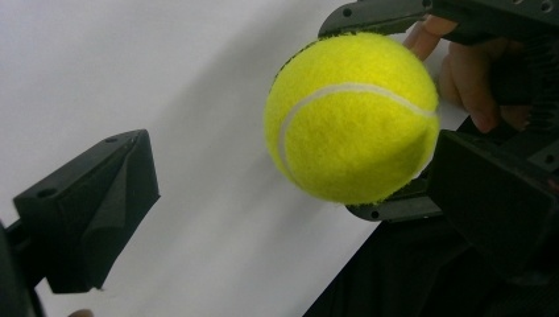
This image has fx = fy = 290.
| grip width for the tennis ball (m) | 0.06 |
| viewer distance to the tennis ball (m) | 0.09 |
